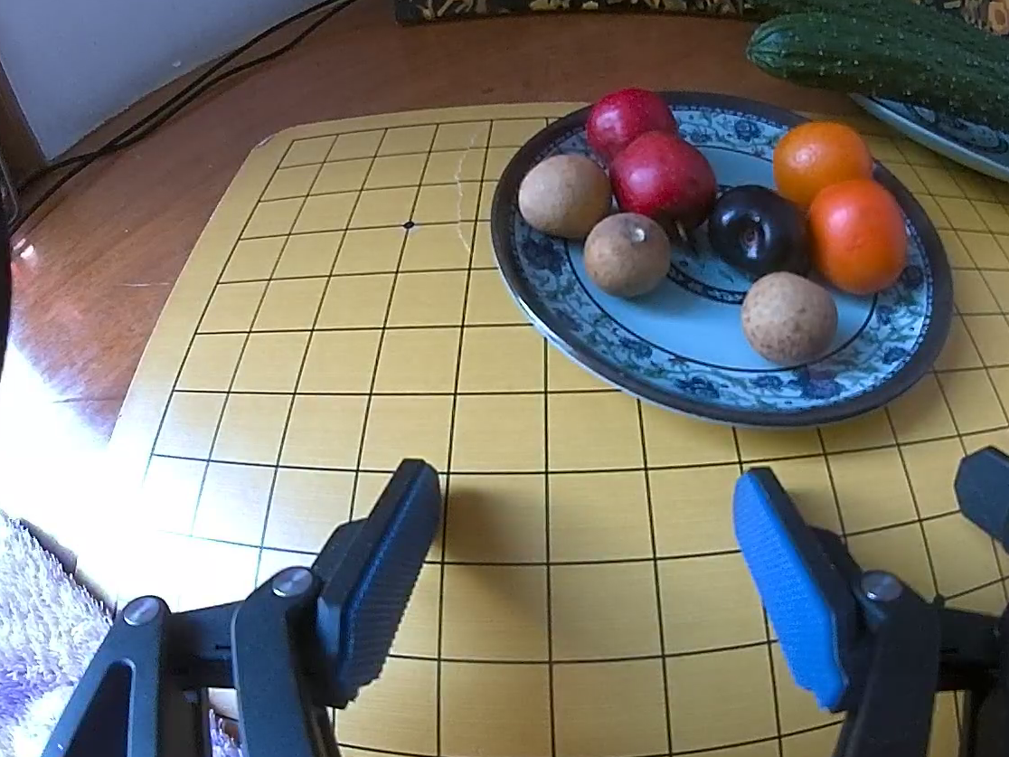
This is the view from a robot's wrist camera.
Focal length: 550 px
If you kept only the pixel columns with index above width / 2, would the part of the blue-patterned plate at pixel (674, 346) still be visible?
yes
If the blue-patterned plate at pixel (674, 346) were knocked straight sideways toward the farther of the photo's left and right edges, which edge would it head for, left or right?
left
